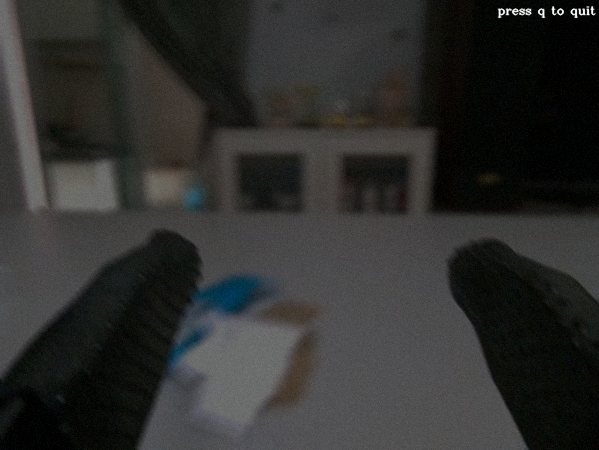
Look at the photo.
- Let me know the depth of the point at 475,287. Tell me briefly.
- 95 millimetres or so.
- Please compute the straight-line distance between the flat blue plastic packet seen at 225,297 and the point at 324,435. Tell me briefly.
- Roughly 175 millimetres in a straight line.
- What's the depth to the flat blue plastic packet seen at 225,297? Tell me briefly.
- It's about 369 millimetres away.
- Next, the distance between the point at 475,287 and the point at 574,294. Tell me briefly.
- ~25 millimetres
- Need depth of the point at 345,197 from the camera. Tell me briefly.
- It's about 1254 millimetres away.
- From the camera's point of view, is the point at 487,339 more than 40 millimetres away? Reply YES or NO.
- YES.
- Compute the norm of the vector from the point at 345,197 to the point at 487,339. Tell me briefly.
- Close to 1174 millimetres.
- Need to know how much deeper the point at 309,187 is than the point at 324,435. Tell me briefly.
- The point at 309,187 is farther by 1013 millimetres.
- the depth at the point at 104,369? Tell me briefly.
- Looks like 61 millimetres.
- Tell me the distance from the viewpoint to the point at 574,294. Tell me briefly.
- The point at 574,294 sits about 71 millimetres away.
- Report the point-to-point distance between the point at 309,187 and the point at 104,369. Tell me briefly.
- 1185 millimetres or so.
